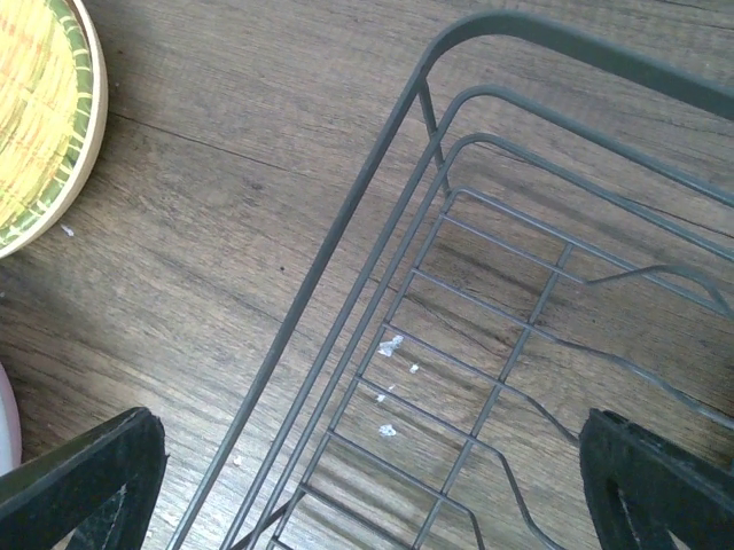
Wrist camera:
jaw tip to the dish rack located at [336, 241] distance: 5.8 centimeters
